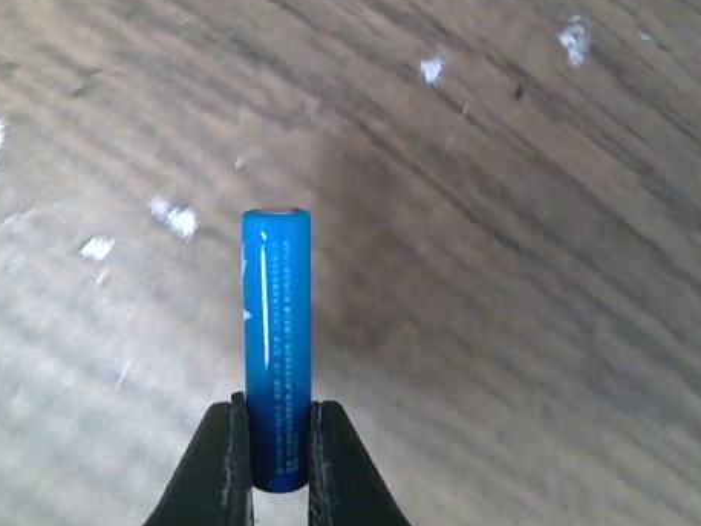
is the spot at pixel <236, 327> nearer to camera compared to the spot at pixel <282, 233>
True or false?
False.
what depth is the spot at pixel <5, 381> at
Report lengths in meters.
Roughly 0.116 m.
how much behind the spot at pixel <342, 415> is the spot at pixel <149, 245>
Report lengths in meters.
Roughly 0.021 m.
what depth is the spot at pixel <351, 399> at
Report lengths in meters.
Roughly 0.117 m.
The spot at pixel <368, 130>: less than 0.2 m from camera? True or false?
True.
